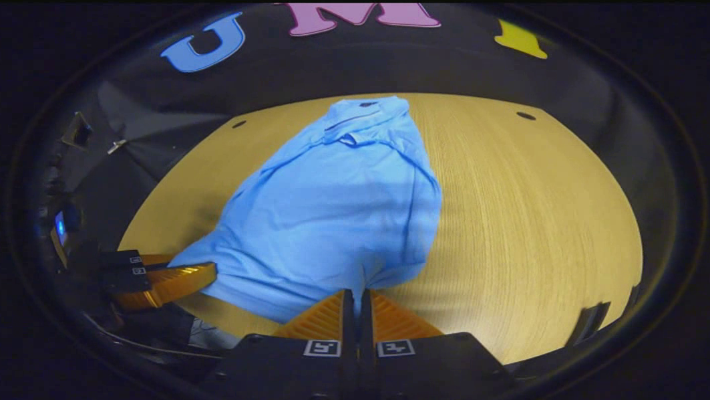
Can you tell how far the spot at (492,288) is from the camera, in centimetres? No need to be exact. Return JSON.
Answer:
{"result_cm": 16}
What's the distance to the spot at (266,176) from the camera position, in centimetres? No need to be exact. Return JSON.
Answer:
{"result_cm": 32}
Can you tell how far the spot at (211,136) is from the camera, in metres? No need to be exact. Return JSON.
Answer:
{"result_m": 0.66}
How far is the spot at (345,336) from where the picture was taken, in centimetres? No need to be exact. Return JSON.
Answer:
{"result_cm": 8}
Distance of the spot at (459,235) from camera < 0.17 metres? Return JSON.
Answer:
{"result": false}
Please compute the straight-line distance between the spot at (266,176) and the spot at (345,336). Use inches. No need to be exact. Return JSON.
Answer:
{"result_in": 12}
